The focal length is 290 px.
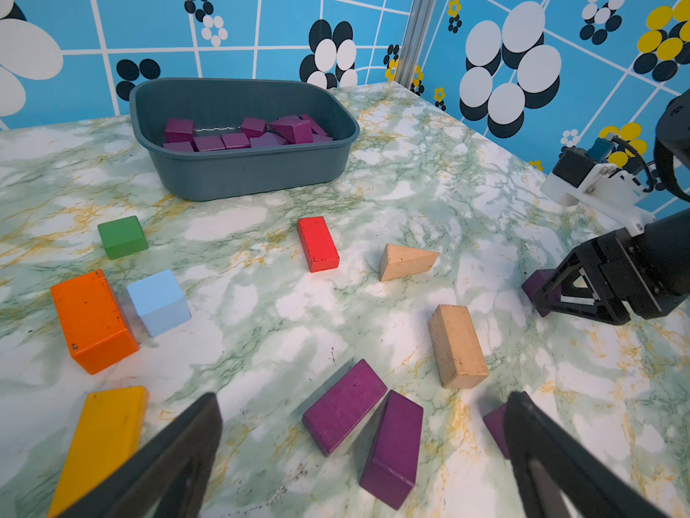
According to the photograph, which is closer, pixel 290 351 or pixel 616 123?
pixel 290 351

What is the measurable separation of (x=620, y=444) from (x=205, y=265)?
394 mm

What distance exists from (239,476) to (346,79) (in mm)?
690

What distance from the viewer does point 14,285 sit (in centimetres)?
23.6

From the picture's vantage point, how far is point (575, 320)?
1.057 ft

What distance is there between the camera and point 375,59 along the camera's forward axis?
2.199ft

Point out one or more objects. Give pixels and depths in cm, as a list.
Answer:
- storage bin (250,175): 31.9 cm
- yellow block (103,443): 17.7 cm
- purple wedge (533,284): 32.6 cm

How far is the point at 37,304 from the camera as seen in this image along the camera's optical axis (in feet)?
0.757

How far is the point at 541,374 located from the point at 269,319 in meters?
0.257

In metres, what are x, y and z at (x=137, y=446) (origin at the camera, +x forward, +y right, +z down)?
(0.186, -0.125, 0.105)

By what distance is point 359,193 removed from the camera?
0.395 meters

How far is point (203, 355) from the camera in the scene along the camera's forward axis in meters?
0.231

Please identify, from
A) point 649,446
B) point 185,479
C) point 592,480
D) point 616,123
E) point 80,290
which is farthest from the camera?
point 616,123

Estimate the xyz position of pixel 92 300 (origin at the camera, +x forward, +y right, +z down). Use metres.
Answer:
(0.210, -0.175, 0.026)

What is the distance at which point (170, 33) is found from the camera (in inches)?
15.39

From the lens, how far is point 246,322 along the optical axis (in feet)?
0.830

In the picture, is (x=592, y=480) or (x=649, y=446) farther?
(x=649, y=446)

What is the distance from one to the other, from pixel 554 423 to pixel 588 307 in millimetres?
251
